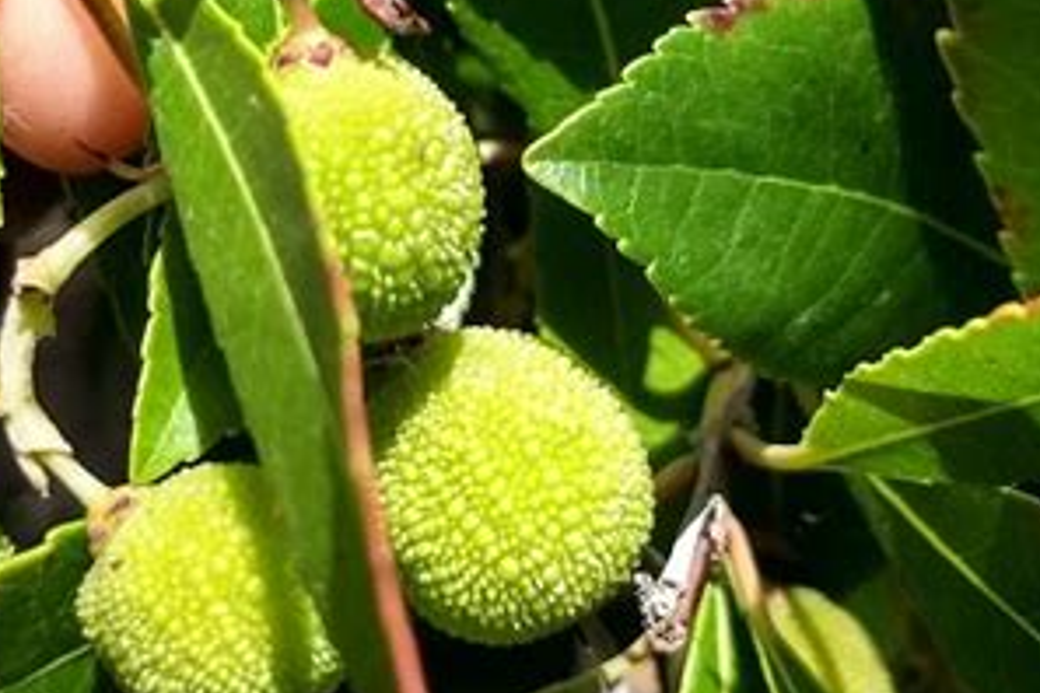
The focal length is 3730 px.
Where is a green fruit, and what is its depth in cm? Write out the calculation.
Location: (505, 484)
Opposite edges: (456, 334), (555, 631)
Size in the image = sqrt((555 - 456)^2 + (631 - 334)^2) = 313 px
True size ≈ 1.7 cm
Distance = focal length * true size / size in the image = 3730 * 1.7 / 313 = 20.3 cm
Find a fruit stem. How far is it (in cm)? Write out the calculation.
Location: (40, 327)
Opposite edges: (29, 484), (152, 173)
Size in the image = sqrt((152 - 29)^2 + (484 - 173)^2) = 334 px
True size ≈ 1.9 cm
Distance = focal length * true size / size in the image = 3730 * 1.9 / 334 = 21.2 cm
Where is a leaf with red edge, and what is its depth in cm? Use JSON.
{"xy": [292, 355], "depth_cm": 17.4}
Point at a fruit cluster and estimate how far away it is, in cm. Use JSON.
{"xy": [439, 425], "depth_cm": 20.3}
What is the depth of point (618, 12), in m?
0.225
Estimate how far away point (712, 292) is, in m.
0.208
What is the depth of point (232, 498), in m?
0.199
